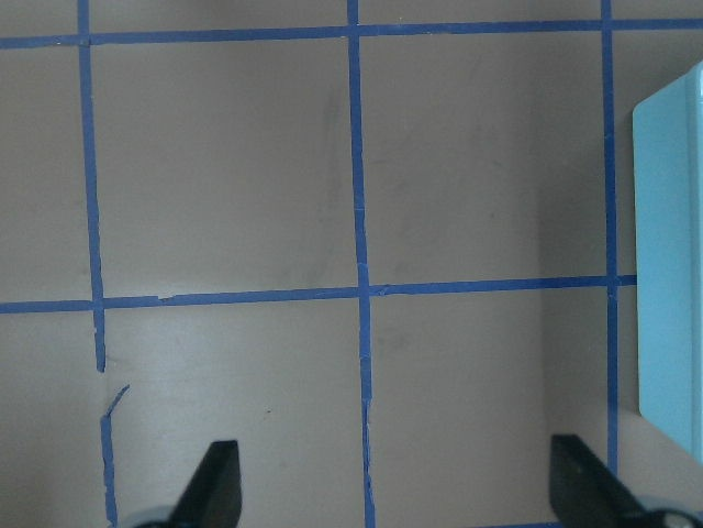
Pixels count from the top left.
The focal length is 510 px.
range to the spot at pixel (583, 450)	13.2 centimetres
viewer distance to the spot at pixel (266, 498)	48.9 centimetres
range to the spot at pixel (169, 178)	46.9 centimetres
